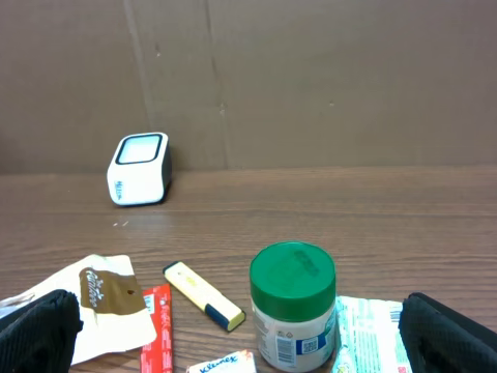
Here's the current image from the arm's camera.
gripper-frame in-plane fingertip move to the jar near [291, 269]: right: 4 cm, down: 9 cm
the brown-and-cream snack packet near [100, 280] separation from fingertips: 30 cm
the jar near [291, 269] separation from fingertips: 16 cm
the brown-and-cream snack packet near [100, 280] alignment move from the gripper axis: left: 15 cm, down: 17 cm
